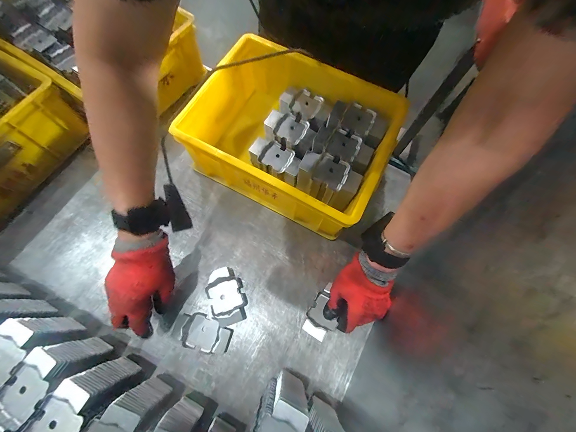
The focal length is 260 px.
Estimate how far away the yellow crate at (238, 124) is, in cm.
48.9
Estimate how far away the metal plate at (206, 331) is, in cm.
42.0
